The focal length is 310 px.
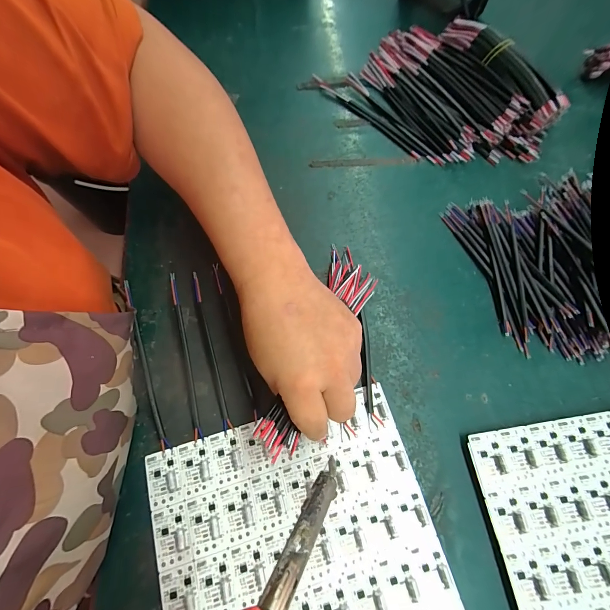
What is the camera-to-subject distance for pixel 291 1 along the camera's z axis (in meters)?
0.475

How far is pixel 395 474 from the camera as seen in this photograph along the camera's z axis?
25.0 cm

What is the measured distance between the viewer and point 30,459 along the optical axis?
0.525 feet

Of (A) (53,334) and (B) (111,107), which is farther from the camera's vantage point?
(B) (111,107)

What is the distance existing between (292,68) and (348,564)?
53.6 centimetres

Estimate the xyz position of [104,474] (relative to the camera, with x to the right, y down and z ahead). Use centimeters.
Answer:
(-13.2, 11.1, 20.4)

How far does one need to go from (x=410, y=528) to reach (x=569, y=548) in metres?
0.117

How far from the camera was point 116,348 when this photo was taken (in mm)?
203

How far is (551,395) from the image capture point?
10.90 inches

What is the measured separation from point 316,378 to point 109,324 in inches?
5.41

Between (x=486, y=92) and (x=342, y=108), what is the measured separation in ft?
0.566

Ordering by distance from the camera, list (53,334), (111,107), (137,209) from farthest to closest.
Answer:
(137,209)
(111,107)
(53,334)

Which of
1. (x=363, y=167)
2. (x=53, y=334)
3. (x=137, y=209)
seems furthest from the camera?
(x=363, y=167)

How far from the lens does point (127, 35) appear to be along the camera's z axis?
20.7 cm

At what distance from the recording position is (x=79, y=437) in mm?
186

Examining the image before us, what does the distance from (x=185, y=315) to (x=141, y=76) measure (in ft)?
0.602

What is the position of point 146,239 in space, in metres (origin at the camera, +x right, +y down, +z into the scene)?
(-0.161, -0.067, 0.316)

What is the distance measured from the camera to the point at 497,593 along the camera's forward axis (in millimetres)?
227

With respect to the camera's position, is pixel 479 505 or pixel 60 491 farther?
pixel 479 505

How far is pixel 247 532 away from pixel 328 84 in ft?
1.591

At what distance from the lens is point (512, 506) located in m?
0.238

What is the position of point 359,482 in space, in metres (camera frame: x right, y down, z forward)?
(0.044, 0.142, 0.248)

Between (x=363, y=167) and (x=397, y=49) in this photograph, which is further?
(x=397, y=49)
